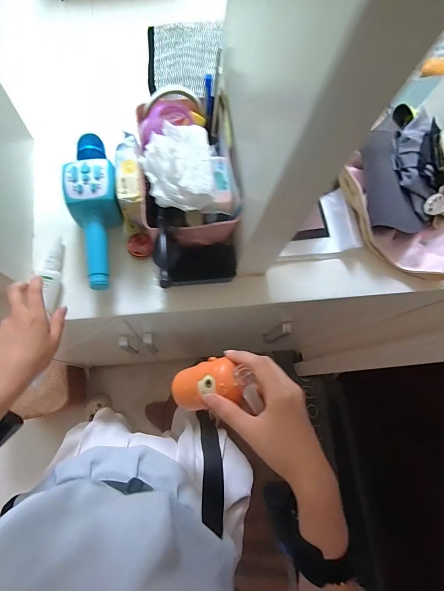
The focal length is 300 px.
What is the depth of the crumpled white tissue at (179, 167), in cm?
37.1
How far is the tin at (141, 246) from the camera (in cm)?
47.6
